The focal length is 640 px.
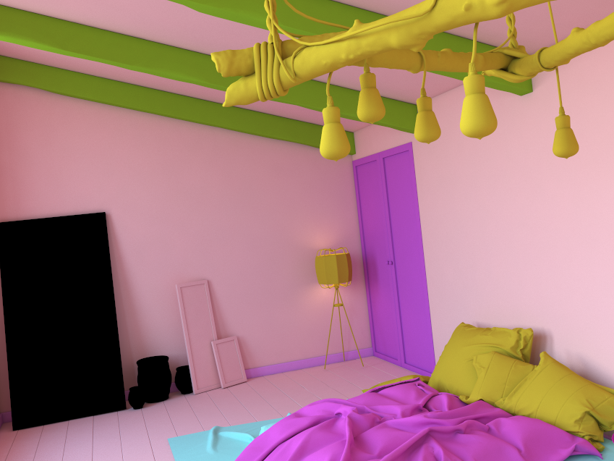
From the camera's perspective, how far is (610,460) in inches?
157

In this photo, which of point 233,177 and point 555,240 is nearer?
point 555,240

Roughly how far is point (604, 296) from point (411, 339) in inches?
125

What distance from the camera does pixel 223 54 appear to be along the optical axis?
2.15 m

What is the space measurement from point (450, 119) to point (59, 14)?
362 centimetres

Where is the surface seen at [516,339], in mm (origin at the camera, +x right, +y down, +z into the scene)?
(1647, 860, 5068)

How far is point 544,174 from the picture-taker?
4.90 m

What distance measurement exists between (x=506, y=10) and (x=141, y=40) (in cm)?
475

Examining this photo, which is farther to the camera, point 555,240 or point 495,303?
point 495,303

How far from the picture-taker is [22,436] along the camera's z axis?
21.2 feet

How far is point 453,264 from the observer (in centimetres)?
630

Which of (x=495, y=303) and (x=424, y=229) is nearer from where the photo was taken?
(x=495, y=303)

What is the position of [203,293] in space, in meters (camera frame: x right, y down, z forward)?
(-1.24, 0.76, 7.72)

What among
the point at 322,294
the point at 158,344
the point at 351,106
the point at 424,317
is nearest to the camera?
the point at 351,106

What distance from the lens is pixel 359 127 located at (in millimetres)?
7964

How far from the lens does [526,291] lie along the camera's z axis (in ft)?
17.3

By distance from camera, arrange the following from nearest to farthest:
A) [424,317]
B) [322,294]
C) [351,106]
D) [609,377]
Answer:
[609,377]
[351,106]
[424,317]
[322,294]

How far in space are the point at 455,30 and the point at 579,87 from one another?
95 cm

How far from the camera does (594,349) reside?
4.60m

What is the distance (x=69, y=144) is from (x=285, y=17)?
13.2ft

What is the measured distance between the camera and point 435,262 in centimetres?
664

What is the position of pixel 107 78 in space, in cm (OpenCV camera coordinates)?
(-230, -175, 736)

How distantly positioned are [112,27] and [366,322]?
15.8 ft
